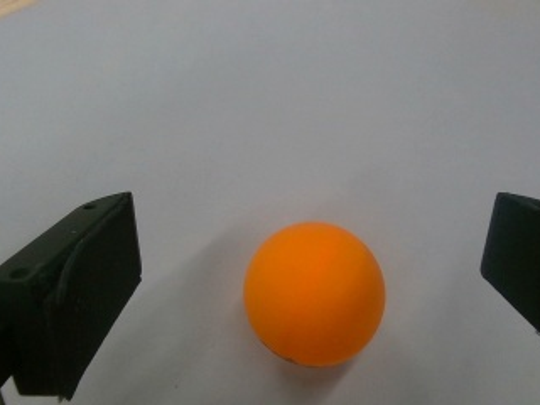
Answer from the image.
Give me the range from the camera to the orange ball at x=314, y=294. 90 mm
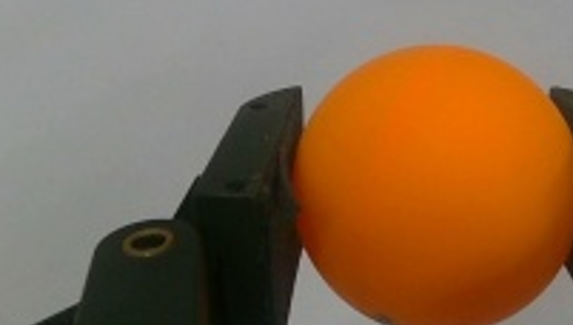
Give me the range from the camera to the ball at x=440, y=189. 79 mm
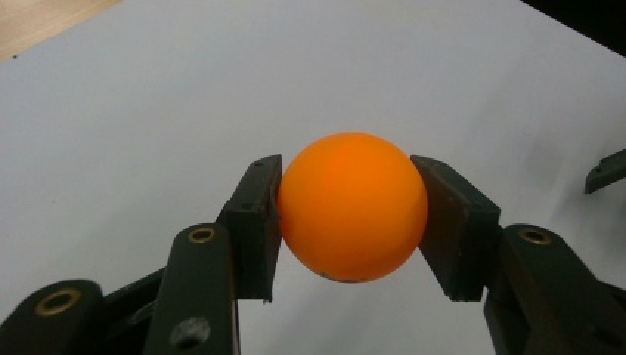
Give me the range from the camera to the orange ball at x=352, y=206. 81 mm
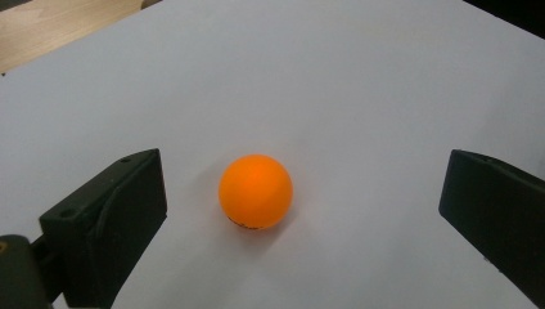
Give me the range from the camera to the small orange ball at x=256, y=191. 136 mm
